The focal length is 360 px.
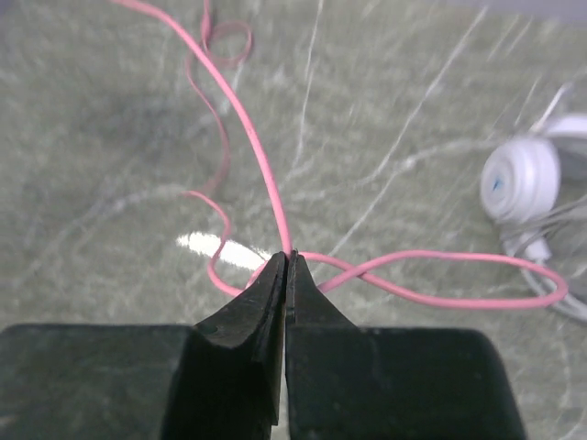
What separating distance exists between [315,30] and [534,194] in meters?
0.382

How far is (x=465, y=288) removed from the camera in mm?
401

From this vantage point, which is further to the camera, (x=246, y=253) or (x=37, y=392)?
(x=246, y=253)

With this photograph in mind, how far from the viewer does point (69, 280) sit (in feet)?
1.487

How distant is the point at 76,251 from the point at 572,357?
0.589m

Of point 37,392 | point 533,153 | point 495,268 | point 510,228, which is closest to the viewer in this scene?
point 37,392

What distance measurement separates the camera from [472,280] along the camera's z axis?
0.402 metres

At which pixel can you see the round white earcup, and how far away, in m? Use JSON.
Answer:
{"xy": [521, 179], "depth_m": 0.343}

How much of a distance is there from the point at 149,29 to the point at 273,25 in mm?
202

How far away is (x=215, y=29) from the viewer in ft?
1.827

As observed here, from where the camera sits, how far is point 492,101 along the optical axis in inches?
18.47

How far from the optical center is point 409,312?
0.399 meters

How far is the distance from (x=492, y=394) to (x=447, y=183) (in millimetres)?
446

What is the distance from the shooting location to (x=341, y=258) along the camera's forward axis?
426 mm

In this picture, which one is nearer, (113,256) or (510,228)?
(510,228)

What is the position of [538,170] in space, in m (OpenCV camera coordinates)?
(0.223, -0.044, 0.334)

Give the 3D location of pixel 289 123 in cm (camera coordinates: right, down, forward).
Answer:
(-1.5, -12.9, 49.1)

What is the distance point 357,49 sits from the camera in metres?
0.517
